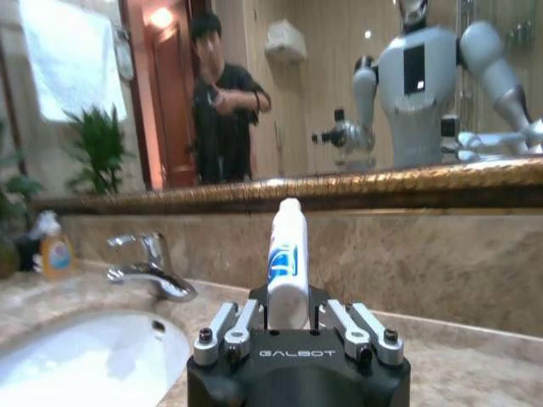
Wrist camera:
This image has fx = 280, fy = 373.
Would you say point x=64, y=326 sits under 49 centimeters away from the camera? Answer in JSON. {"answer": false}
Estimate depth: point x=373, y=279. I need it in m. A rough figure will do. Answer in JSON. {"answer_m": 0.46}
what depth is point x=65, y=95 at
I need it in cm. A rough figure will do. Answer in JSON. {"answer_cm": 135}
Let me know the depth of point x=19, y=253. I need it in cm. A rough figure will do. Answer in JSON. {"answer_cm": 97}
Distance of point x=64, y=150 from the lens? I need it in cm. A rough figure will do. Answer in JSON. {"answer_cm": 135}
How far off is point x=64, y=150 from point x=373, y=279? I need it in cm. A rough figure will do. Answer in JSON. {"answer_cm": 152}
